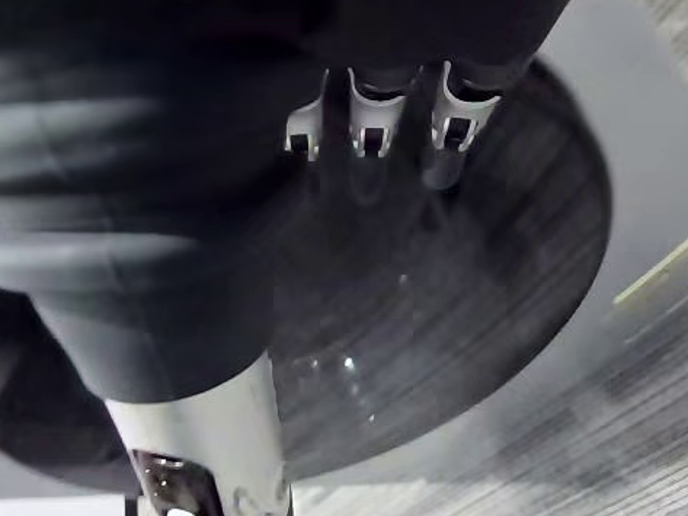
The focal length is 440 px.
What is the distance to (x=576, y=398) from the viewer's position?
0.577 meters

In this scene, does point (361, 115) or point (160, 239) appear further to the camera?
point (361, 115)

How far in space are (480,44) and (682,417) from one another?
0.584 m

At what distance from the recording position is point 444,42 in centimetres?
7.4

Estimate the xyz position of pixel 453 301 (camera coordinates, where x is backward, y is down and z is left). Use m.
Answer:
(-0.278, 0.027, -0.067)

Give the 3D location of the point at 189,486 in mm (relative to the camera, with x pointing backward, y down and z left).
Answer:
(-64, 35, 24)

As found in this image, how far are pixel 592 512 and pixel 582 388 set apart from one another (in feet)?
0.470

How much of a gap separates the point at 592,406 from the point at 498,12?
0.608m

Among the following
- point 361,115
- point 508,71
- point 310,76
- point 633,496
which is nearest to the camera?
point 310,76

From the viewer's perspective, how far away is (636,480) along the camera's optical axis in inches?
20.03

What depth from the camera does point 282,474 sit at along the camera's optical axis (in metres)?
0.079

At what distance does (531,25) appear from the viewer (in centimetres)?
7.8

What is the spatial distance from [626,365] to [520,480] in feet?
0.664

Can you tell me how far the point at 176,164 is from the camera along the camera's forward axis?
0.149ft

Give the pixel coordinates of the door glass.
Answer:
(480,292)

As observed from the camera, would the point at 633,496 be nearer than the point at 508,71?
No

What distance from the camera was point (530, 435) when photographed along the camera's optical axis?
60.2cm

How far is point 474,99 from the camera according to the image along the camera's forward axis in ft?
0.435
